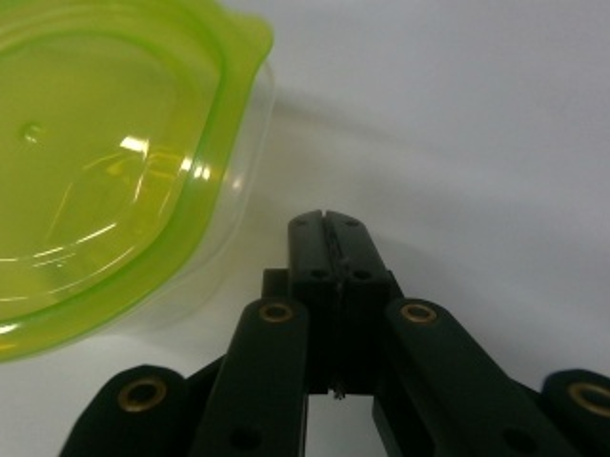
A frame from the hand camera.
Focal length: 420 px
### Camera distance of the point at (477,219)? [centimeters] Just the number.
13.9

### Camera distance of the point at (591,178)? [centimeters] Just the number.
14.1

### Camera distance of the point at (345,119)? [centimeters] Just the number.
16.0

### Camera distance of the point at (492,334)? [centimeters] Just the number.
12.4

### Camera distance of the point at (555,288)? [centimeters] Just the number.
12.8

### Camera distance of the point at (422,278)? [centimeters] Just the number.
13.2

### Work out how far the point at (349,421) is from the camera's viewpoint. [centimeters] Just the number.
11.8

